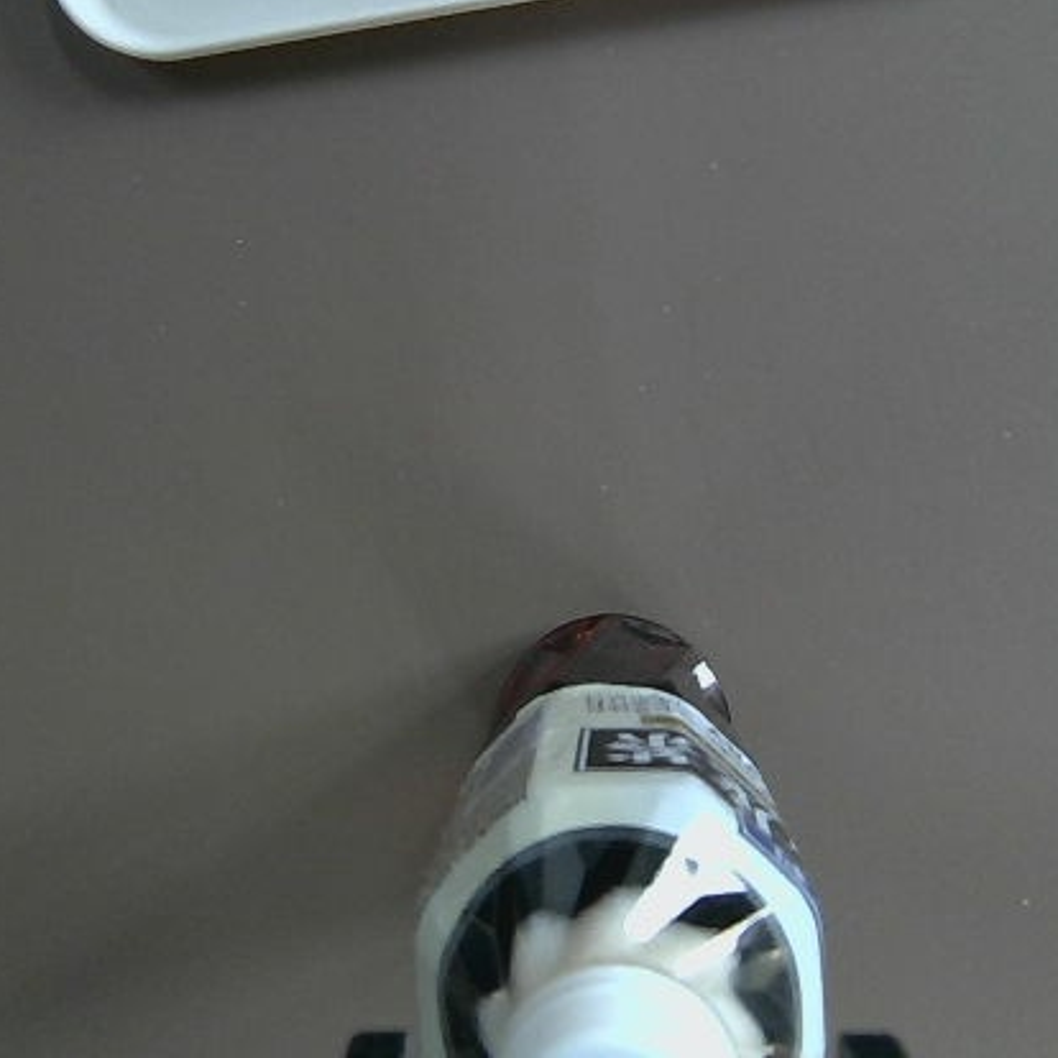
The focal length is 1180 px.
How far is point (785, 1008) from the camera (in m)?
0.169
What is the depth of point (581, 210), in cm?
34.5
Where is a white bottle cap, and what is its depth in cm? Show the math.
Position in the image: (609, 1008)
Edge pixels: (514, 1012), (714, 1012)
Span in pixels = 714 - 514 = 200 px
Real span ≈ 2.6 cm
Distance from the camera = focal length × real span / span in pixels = 1180 × 2.6 / 200 = 15.3 cm
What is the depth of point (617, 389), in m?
0.344
